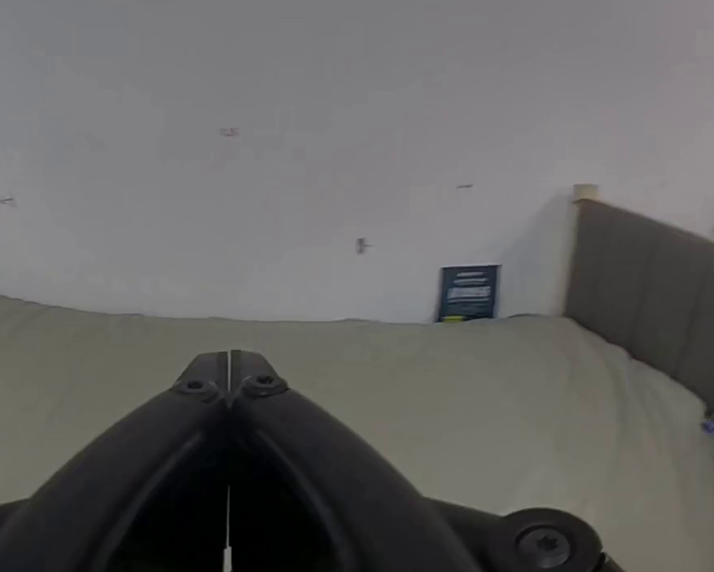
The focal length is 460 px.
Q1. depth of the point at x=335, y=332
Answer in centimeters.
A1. About 112.8 centimeters.

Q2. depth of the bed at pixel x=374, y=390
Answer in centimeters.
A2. About 89.2 centimeters.

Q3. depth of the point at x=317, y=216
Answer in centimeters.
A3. About 114.9 centimeters.

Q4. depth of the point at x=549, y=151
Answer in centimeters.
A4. About 119.7 centimeters.

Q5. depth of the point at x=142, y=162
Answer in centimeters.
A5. About 102.6 centimeters.

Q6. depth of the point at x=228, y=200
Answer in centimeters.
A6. About 109.6 centimeters.

